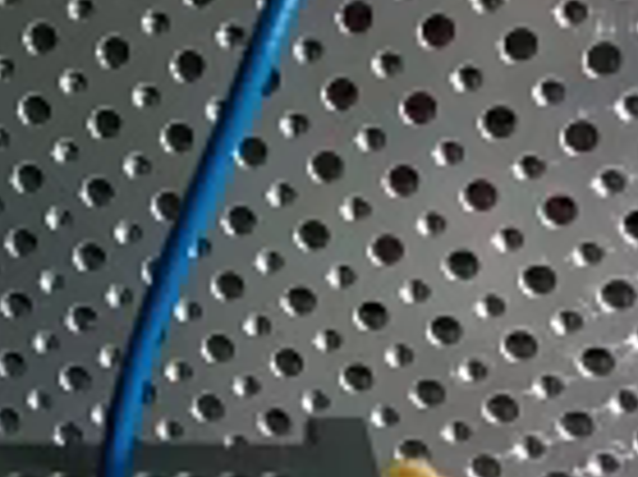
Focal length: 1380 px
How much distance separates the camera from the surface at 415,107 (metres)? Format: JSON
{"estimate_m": 0.366}
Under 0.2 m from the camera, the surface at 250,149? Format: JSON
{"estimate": false}
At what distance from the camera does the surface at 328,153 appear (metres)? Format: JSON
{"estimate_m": 0.371}
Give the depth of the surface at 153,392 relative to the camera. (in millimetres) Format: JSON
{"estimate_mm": 406}
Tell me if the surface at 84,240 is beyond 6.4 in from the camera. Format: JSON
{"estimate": true}
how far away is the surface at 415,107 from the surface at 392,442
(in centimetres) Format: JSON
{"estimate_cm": 9.8}
